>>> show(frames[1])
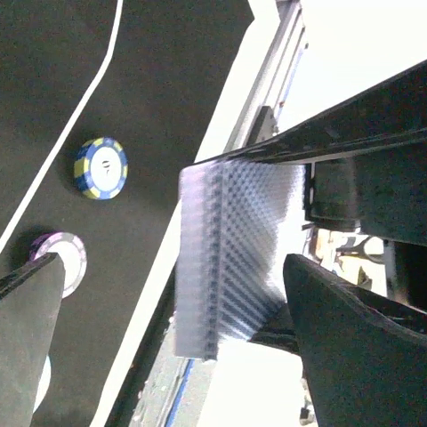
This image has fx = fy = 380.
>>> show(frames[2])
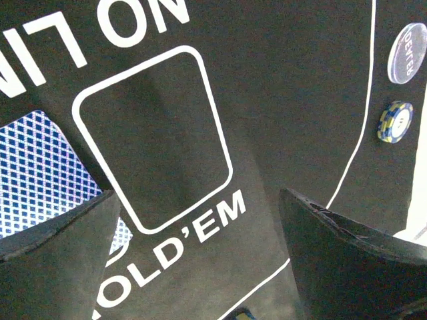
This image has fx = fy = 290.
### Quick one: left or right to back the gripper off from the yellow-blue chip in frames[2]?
left

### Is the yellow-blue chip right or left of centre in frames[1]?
left

